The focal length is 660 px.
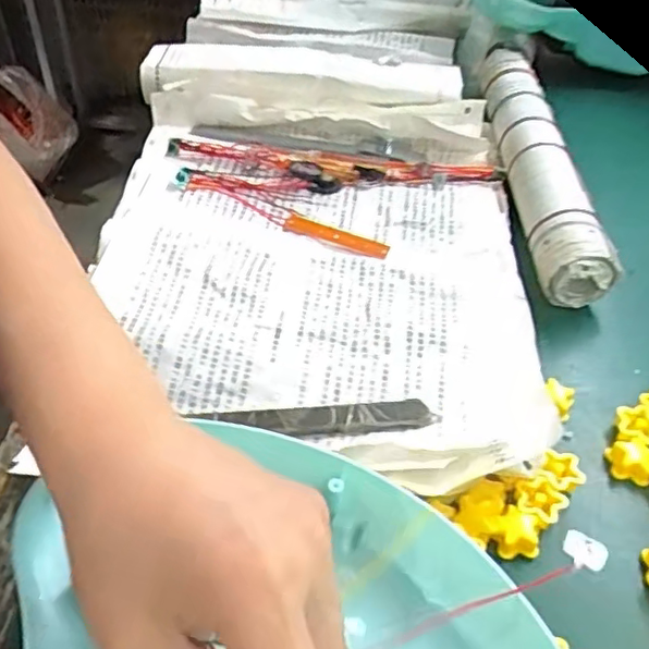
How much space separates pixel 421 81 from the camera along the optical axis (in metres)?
0.603

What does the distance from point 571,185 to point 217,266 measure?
267 mm

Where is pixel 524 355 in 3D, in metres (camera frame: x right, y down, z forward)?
(0.118, 0.018, 0.392)

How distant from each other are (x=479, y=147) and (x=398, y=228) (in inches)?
4.95

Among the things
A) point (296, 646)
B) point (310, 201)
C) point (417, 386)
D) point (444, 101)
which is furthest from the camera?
point (444, 101)

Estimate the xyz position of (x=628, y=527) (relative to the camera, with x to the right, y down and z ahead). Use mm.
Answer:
(163, 109, 356)

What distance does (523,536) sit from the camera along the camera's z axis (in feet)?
1.086

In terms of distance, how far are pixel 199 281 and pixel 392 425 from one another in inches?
6.35

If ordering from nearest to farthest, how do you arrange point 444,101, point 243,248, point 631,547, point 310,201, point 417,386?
point 631,547
point 417,386
point 243,248
point 310,201
point 444,101

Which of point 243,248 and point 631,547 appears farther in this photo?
point 243,248

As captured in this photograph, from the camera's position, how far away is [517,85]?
58.9cm

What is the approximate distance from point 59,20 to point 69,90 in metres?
0.161

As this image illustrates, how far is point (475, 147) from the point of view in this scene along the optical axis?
56.4cm

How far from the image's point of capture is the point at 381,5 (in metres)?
0.720

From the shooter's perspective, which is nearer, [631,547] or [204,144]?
[631,547]

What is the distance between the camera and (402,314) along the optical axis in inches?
16.84

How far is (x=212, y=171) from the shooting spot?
52.0 cm

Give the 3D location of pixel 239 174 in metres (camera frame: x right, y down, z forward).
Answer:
(-0.068, -0.119, 0.527)

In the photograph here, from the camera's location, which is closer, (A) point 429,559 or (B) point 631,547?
(A) point 429,559

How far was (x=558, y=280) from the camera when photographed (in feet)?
1.458

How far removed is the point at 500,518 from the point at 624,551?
0.225 ft

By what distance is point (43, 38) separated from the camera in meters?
1.567

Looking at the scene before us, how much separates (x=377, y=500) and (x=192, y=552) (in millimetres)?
115
